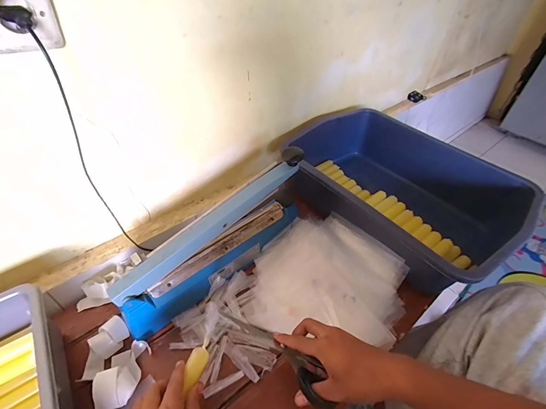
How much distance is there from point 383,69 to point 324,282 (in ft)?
2.415

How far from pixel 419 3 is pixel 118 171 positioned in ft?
3.230

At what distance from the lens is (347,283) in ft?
1.853

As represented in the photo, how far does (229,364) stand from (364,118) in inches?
28.34

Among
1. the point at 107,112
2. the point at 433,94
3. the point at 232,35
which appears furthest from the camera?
the point at 433,94

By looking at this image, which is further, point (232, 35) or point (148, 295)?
point (232, 35)

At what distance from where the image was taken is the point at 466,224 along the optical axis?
73.0 centimetres

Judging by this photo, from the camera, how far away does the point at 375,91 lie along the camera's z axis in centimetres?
94.6

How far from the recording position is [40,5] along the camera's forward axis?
340mm

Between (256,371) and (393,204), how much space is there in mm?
492

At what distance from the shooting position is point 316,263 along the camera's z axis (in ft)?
1.951

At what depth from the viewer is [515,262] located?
1.033 metres

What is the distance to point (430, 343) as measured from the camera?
0.540 metres

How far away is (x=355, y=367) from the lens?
344 mm

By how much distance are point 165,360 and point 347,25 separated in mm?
841

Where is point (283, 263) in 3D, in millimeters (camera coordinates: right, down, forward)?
(22, 124, 589)

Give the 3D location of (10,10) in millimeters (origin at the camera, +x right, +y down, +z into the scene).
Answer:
(-307, -227, 328)

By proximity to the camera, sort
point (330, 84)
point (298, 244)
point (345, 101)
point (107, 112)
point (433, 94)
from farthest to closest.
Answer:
1. point (433, 94)
2. point (345, 101)
3. point (330, 84)
4. point (298, 244)
5. point (107, 112)

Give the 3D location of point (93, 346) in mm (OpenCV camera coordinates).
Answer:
(-293, 233, 457)

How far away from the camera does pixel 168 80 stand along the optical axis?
19.98 inches

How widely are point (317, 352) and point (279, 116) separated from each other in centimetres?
54.1

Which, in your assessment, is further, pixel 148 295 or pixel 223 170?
pixel 223 170

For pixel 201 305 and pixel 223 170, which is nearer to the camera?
pixel 201 305
